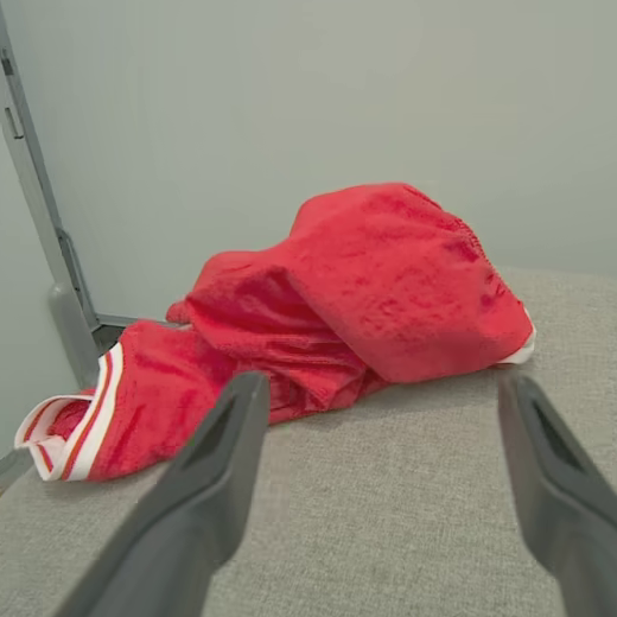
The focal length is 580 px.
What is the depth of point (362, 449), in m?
0.303
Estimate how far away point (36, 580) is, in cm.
25.3
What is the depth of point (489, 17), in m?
0.653
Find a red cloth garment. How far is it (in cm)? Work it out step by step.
Location: (368, 306)
Edge pixels: (236, 251), (285, 420)
Span in pixels = √((285 − 236)² + (420 − 251)²) = 176 px
Physical span ≈ 9.4 cm
Distance = focal length × physical span ÷ span in pixels = 580 × 9.4 ÷ 176 = 31.0 cm
